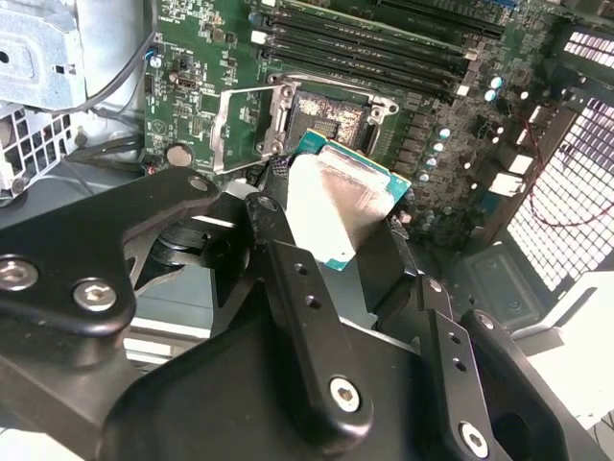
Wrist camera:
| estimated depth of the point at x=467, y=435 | 6.5 cm |
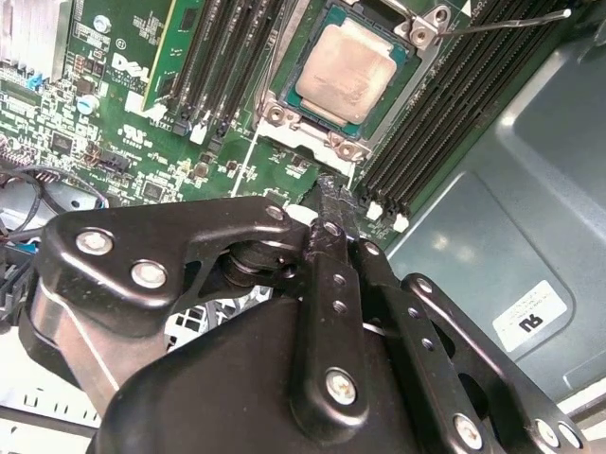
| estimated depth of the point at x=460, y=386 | 7.6 cm |
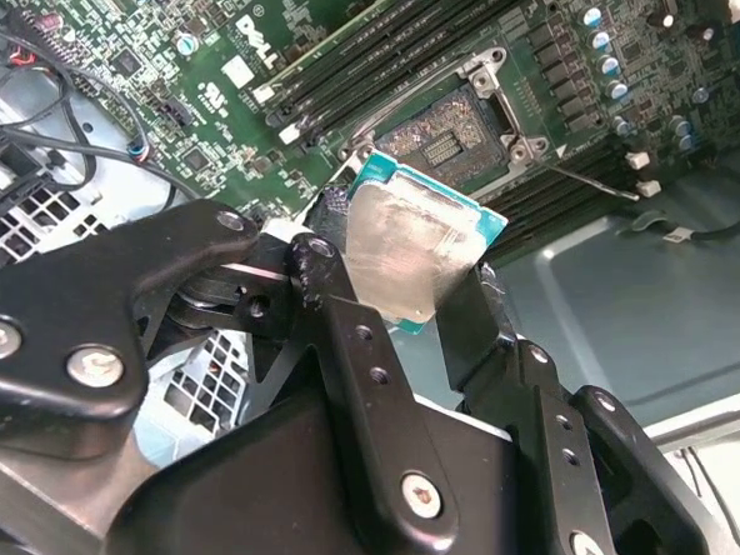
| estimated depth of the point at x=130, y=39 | 24.9 cm |
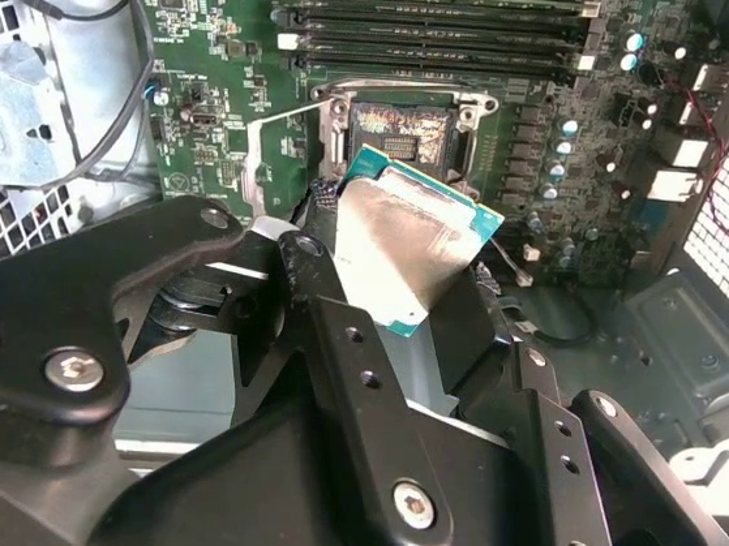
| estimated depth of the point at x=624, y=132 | 29.2 cm |
